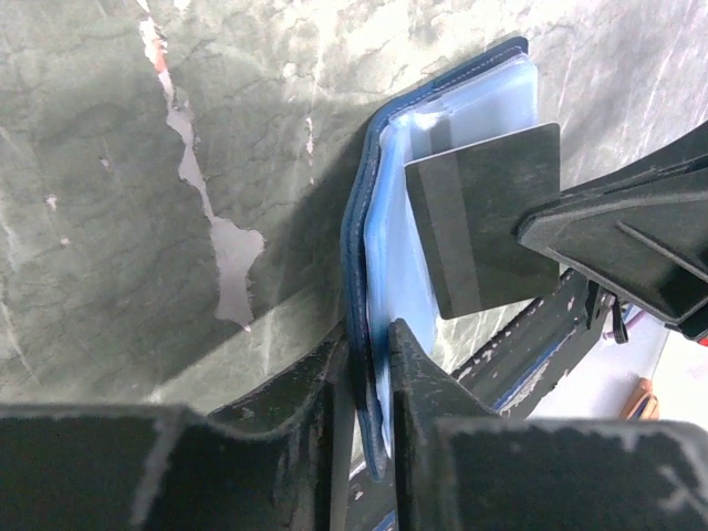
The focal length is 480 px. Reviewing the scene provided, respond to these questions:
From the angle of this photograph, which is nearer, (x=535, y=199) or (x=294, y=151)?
(x=294, y=151)

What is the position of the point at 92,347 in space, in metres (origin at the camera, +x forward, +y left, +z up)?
(0.124, 0.065, -0.021)

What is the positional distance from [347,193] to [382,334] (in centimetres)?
5.4

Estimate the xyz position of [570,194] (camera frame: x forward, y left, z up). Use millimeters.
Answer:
(174, -82, 27)

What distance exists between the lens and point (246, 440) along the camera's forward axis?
0.137 ft

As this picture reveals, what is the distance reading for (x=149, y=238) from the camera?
0.406 ft

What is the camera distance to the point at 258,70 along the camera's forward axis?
126 millimetres

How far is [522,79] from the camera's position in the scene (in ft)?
0.550

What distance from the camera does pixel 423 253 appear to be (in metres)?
0.182

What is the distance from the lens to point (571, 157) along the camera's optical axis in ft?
0.880

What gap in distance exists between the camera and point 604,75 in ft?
0.852

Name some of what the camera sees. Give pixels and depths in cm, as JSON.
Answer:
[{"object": "dark card", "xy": [482, 221], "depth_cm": 17.7}]

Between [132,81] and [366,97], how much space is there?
0.070 metres

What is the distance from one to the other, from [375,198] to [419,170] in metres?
0.039

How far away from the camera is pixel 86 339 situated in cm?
12.2

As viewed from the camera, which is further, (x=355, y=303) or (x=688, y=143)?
(x=688, y=143)

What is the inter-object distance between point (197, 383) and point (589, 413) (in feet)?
1.777

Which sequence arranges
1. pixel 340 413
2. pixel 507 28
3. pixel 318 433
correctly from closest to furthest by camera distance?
pixel 318 433 < pixel 340 413 < pixel 507 28
